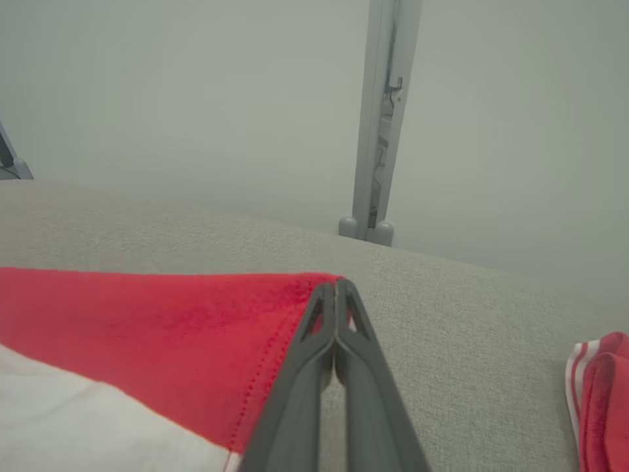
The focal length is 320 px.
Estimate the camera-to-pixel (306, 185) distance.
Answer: About 667 mm.
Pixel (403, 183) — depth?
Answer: About 603 mm.
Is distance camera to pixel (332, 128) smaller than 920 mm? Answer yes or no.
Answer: Yes.
